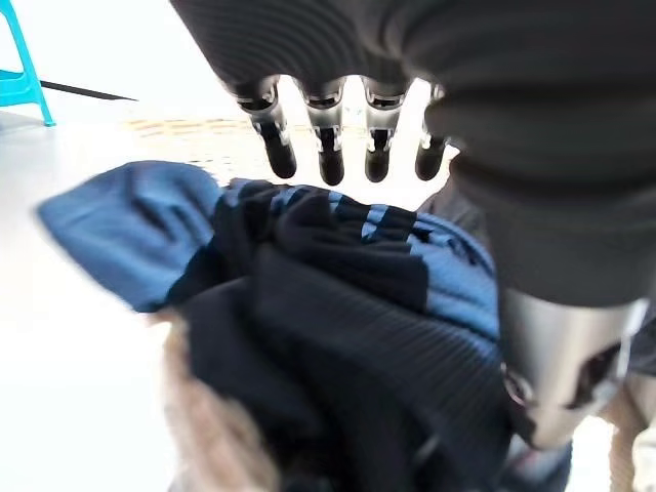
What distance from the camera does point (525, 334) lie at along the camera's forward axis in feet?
0.25

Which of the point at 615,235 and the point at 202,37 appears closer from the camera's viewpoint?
the point at 615,235

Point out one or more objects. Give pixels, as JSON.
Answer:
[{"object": "blue stool leg", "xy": [28, 70]}]

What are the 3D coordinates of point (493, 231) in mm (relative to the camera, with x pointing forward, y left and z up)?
(67, -33, 7)

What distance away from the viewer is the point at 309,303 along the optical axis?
13.9 cm

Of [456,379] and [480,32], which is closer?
[480,32]

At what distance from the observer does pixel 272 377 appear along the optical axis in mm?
133

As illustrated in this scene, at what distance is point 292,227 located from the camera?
15.6 centimetres

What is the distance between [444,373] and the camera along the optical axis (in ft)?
0.40

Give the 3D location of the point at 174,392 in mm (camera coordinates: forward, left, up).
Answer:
(142, 71, -56)

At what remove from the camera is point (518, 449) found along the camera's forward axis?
0.13 m

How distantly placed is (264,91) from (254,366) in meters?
0.11

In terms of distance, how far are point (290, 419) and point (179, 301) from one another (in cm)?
8.3

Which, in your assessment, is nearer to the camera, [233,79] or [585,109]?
[585,109]

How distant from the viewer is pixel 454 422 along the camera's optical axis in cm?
11.8

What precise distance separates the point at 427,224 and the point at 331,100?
8.2cm

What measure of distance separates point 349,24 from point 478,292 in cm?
11.4

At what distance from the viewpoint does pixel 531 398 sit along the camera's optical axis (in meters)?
0.09
